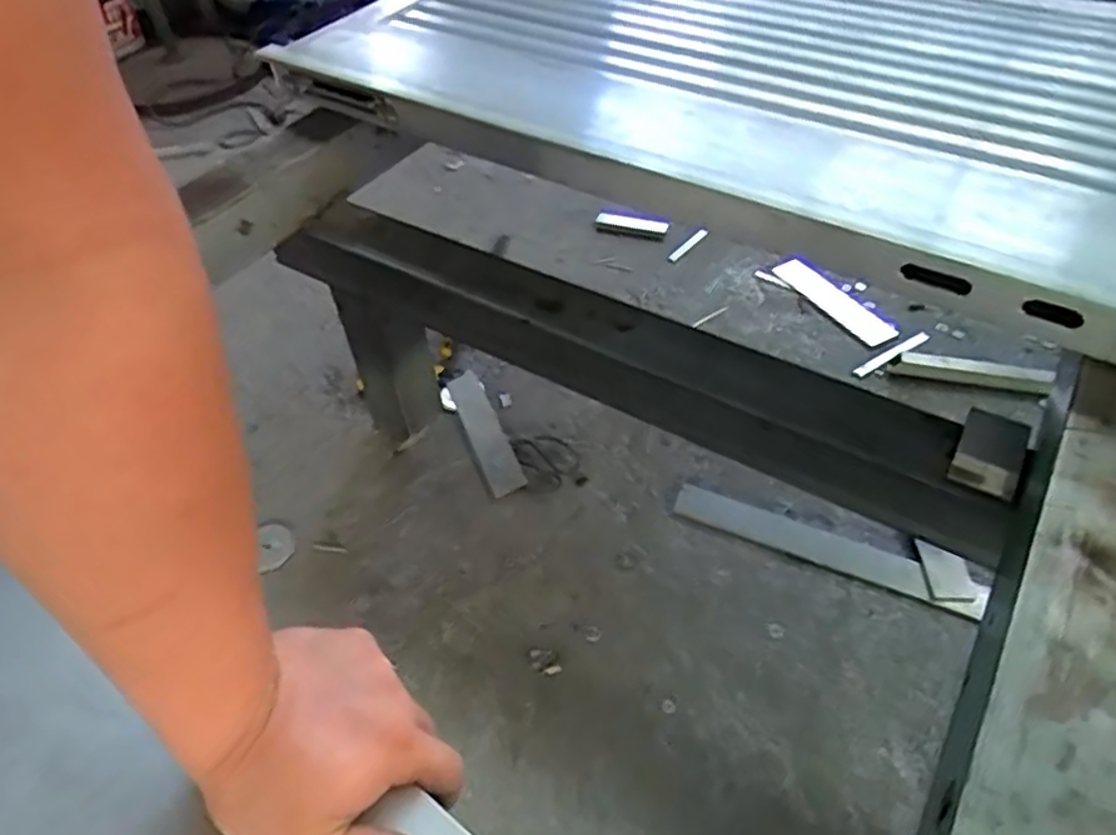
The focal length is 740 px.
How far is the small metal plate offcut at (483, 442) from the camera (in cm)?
110.8
